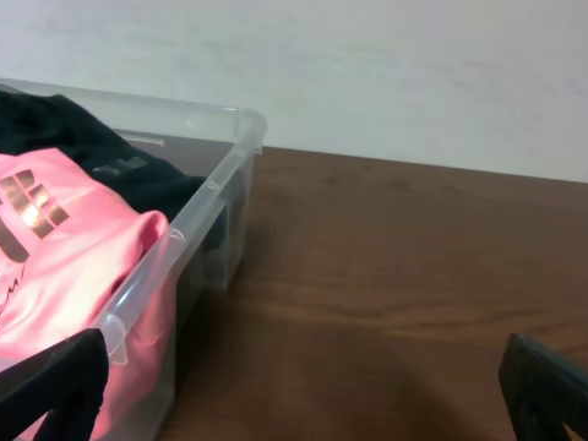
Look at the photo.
Q1. What is the depth value of the surface at (x=4, y=181)? Measure in centimeters. Tell me briefly.
A1. The surface at (x=4, y=181) is at a depth of 23.2 centimeters.

Q2. What is the depth value of the pink shirt at (x=15, y=233)? Measure in centimeters. Tell me briefly.
A2. The pink shirt at (x=15, y=233) is at a depth of 21.4 centimeters.

Q3. What is the depth value of the surface at (x=200, y=268)? Measure in centimeters. Tell me briefly.
A3. The surface at (x=200, y=268) is at a depth of 33.2 centimeters.

Q4. What is the depth value of the pale wall at (x=407, y=74)? Measure in centimeters. Tell me briefly.
A4. The pale wall at (x=407, y=74) is at a depth of 54.0 centimeters.

